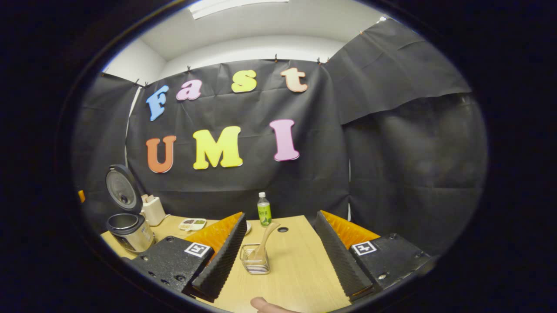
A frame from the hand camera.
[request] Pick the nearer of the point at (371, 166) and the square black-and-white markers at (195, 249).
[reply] the square black-and-white markers at (195, 249)
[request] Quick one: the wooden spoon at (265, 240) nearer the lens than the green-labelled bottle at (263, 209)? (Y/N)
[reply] Y
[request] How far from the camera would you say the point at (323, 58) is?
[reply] around 37.8in
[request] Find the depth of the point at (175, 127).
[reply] around 31.0in
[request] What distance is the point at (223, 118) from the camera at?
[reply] around 33.8in
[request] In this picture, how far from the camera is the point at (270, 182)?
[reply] around 34.3in
